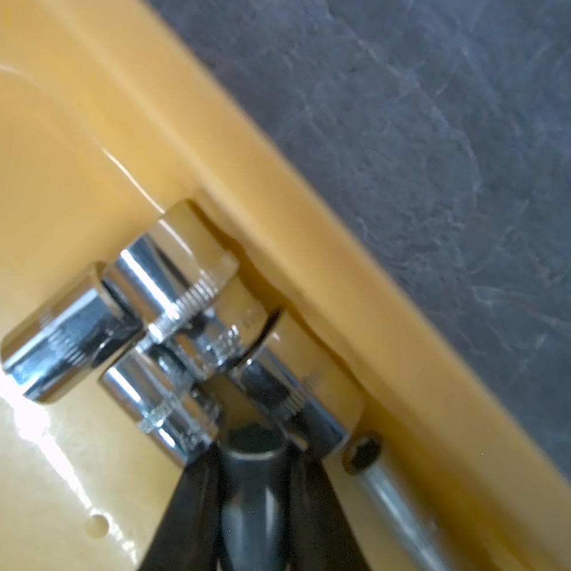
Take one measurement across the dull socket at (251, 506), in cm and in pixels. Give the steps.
Physical span: about 1.3 cm
Edge pixels: (222, 506), (288, 506)
Apparent span = 288 - 222 = 66 px
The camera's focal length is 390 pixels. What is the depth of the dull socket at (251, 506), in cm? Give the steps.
Distance = focal length * physical span / apparent span = 390 * 1.3 / 66 = 7.7 cm
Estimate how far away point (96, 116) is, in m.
0.089
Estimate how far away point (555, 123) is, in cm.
9.8
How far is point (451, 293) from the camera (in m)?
0.100
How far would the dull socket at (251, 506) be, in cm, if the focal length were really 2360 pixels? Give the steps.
Distance = focal length * physical span / apparent span = 2360 * 1.3 / 66 = 46.5 cm
